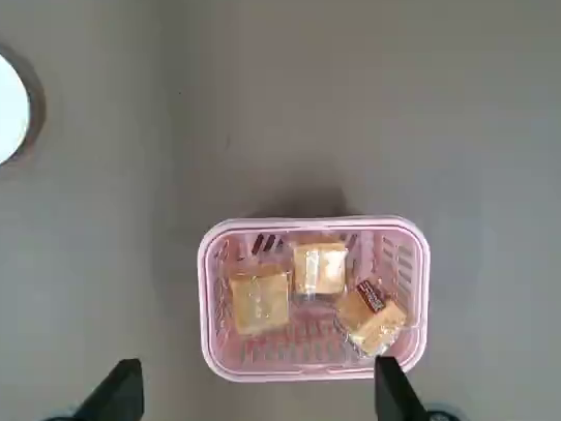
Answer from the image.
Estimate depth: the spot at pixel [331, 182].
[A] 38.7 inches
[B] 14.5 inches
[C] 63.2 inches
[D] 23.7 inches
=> D
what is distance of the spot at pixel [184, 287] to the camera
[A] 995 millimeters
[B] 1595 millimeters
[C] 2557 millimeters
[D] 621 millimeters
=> D
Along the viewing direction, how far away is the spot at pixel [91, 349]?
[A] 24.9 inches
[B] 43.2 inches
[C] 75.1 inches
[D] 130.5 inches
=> A
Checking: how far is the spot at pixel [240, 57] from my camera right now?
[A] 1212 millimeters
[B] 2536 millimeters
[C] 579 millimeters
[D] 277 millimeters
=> C
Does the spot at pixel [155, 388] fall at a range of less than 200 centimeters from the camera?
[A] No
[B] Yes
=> B
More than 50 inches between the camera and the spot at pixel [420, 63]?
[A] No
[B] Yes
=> A
